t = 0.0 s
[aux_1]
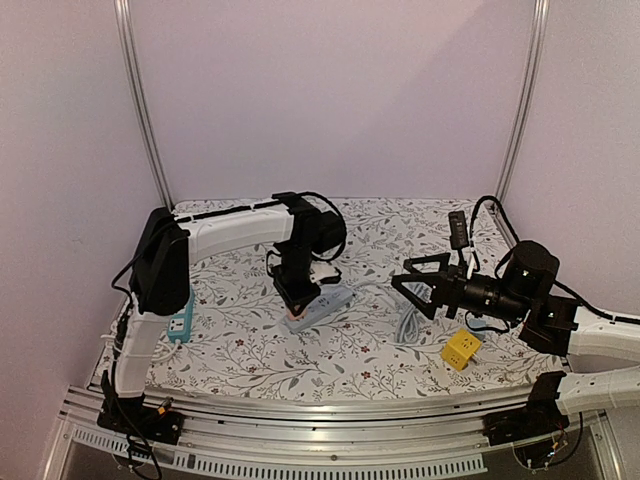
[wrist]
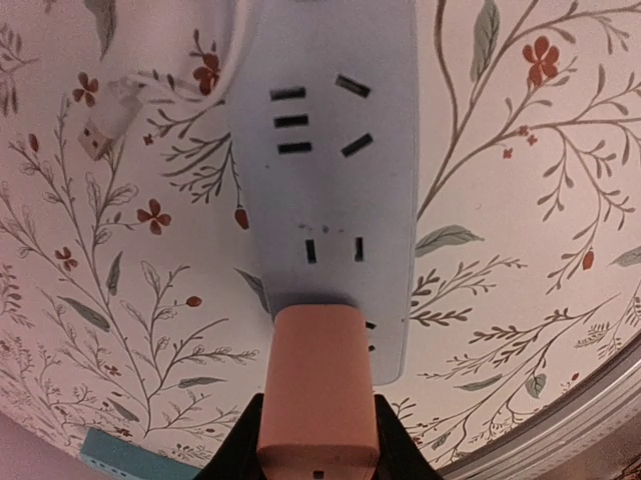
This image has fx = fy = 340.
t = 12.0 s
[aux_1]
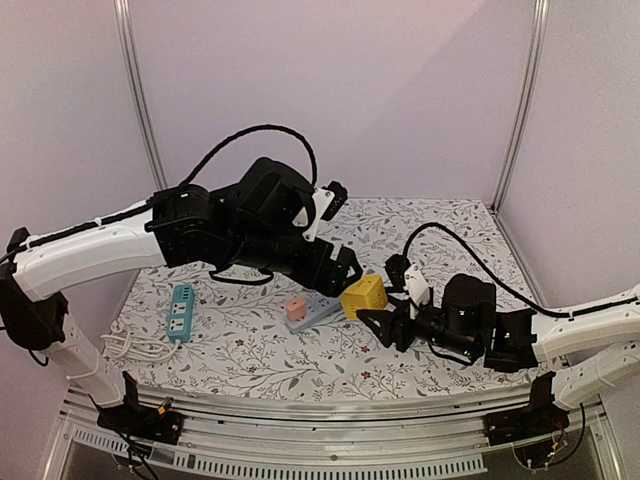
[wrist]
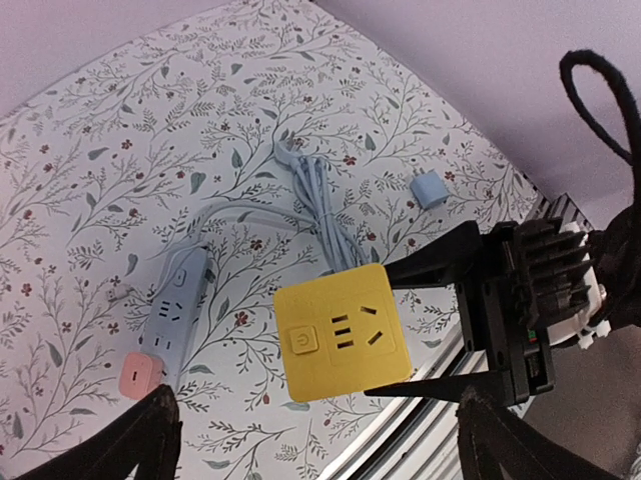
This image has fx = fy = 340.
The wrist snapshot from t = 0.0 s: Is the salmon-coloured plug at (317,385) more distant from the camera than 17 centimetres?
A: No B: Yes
A
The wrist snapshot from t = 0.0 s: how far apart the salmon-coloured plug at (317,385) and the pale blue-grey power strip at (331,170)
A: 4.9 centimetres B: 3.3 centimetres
A
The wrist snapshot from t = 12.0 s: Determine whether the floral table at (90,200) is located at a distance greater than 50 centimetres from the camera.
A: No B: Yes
A
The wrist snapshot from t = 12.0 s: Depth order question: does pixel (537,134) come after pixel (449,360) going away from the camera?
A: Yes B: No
A
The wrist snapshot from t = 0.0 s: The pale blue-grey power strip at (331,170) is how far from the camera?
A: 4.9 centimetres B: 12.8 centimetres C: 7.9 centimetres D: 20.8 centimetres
C
